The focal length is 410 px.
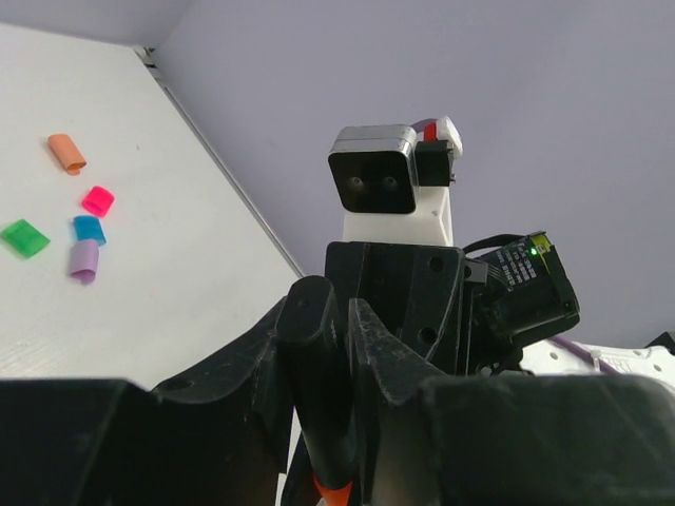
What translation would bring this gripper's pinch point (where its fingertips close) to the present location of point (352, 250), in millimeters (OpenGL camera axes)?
(12, 21, -61)

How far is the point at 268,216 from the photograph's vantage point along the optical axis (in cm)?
80.4

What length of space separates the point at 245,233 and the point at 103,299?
0.940 ft

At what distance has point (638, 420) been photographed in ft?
0.10

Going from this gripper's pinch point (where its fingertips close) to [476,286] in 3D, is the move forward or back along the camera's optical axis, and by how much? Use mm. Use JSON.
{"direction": "forward", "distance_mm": 76}

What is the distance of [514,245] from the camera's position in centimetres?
26.7

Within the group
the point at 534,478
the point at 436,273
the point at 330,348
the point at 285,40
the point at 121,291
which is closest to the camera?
the point at 534,478

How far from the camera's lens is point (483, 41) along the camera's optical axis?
61.1 cm

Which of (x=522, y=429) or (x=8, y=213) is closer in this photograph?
(x=522, y=429)

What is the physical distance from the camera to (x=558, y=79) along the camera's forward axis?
1.972 ft

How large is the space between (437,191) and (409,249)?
4.3cm

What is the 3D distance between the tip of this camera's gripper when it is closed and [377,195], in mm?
95

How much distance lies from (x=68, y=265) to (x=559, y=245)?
0.69m

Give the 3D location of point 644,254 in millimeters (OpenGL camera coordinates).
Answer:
(485, 7, -651)

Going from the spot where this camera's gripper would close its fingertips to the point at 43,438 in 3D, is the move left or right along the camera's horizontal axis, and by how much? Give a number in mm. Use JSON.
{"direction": "left", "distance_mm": 17}

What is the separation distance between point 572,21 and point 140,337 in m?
0.69

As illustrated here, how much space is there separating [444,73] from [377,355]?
65.0 cm

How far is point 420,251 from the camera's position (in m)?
0.19

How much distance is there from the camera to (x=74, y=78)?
0.54 m

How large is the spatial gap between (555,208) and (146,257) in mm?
610

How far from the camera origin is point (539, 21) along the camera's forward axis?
58.4 centimetres

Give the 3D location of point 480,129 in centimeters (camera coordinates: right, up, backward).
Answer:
(22.2, 20.6, -65.3)

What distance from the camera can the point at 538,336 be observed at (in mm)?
282

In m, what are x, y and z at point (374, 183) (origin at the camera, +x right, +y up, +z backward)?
(0.018, 0.040, -0.219)

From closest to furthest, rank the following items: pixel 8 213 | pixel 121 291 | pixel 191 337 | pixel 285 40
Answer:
pixel 8 213
pixel 121 291
pixel 191 337
pixel 285 40

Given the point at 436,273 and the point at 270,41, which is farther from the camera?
the point at 270,41
